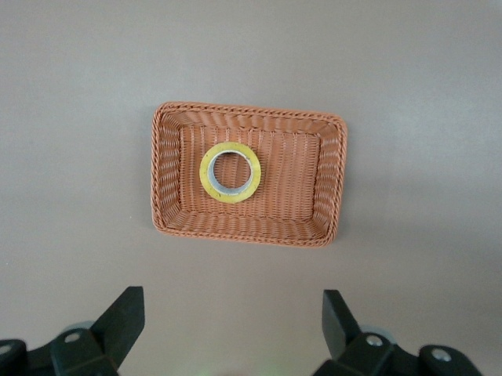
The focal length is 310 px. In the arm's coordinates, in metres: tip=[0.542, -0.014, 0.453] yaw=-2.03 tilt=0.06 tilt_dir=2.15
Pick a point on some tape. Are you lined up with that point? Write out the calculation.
Tape: at (225, 195)
Where the gripper would land: (255, 190)
Offset right in the image ≈ -0.055 m
Offset up in the image ≈ -0.002 m
Image right, in the arm's axes = (cos(yaw), sin(yaw)) = (cos(-2.03), sin(-2.03)) = (-0.443, -0.896)
Image up, in the arm's axes = (-sin(yaw), cos(yaw)) = (0.896, -0.443)
Move = offset right × image right + offset up × image up = -0.055 × (-0.443, -0.896) + (-0.002) × (0.896, -0.443) = (0.023, 0.050) m
Goal = tip + move = (0.542, -0.014) + (0.023, 0.050) = (0.565, 0.036) m
Length of the move = √(0.023² + 0.050²) = 0.055 m
Lined up (within 0.02 m)? 0.055 ≥ 0.02, so no
